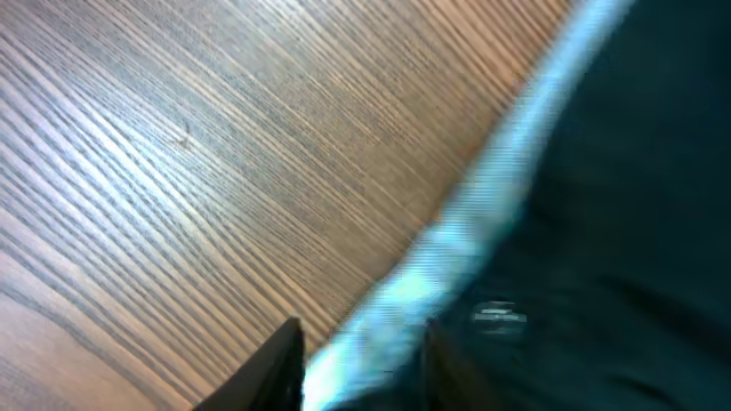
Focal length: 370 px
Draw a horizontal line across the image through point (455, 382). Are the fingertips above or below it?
Above.
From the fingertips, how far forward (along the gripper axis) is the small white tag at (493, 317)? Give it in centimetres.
6.3cm.
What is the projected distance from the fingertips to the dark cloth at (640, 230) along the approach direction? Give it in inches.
2.6in.
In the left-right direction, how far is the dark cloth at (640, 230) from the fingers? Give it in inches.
Right 4.7in.
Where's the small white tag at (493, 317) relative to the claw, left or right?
Right.
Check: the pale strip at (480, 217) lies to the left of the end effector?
No.
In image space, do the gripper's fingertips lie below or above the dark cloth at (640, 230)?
Below.
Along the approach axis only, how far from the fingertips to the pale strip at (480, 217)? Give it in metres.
0.072m.
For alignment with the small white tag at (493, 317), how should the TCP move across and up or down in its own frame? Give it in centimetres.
Right 6.1cm, down 5.2cm.
